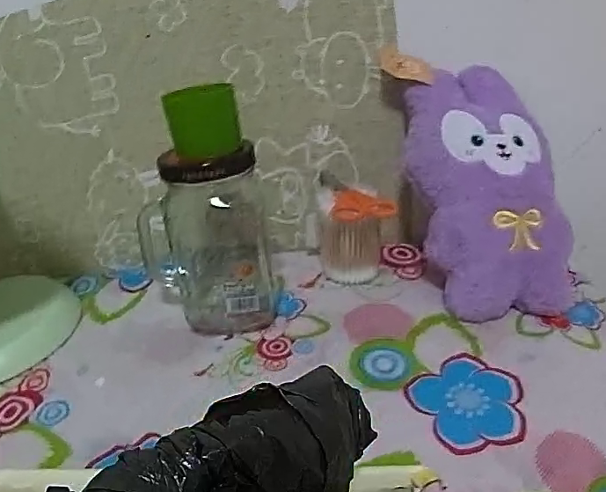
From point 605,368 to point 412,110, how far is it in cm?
25.6

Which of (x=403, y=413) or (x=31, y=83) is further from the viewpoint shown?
(x=31, y=83)

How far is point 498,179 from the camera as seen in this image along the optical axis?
0.406 meters

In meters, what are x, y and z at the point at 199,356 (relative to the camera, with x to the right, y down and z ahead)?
(-0.077, 0.082, 0.394)

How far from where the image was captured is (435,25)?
0.467 m

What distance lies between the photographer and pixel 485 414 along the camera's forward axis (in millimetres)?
322

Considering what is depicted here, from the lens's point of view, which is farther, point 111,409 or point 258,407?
point 111,409

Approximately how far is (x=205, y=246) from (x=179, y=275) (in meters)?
0.038

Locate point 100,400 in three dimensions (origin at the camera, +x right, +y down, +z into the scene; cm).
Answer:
(-14.1, 10.8, 34.9)

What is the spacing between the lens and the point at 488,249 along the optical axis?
39.9cm

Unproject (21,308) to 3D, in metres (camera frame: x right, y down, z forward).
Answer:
(-0.250, 0.051, 0.436)

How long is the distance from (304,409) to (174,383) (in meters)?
0.263

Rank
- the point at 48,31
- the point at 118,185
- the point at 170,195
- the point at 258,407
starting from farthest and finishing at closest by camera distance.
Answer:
1. the point at 118,185
2. the point at 48,31
3. the point at 170,195
4. the point at 258,407

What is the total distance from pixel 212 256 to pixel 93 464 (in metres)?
0.165

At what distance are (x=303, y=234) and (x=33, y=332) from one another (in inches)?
10.64

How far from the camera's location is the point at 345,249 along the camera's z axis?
0.461m

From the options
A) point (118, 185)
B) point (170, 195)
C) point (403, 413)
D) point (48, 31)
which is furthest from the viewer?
point (118, 185)

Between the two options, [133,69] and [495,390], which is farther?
[133,69]

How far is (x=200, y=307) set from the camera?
1.316 ft

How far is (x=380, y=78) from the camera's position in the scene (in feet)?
1.588

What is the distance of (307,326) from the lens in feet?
1.368

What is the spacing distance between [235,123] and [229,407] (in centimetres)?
27.6

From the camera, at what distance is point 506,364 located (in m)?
0.364
